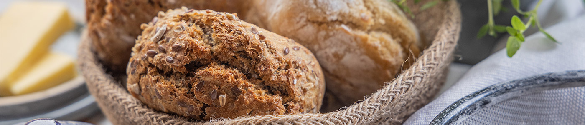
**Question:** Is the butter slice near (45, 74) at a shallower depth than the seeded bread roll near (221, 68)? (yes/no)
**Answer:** no

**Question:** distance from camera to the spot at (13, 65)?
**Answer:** 36.8cm

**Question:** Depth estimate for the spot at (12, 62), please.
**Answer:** 37.0cm

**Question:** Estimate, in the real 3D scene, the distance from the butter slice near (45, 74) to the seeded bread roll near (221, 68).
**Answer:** 21.2cm

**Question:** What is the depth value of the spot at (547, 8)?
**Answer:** 32.1cm

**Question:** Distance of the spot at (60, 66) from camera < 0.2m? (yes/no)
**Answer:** no

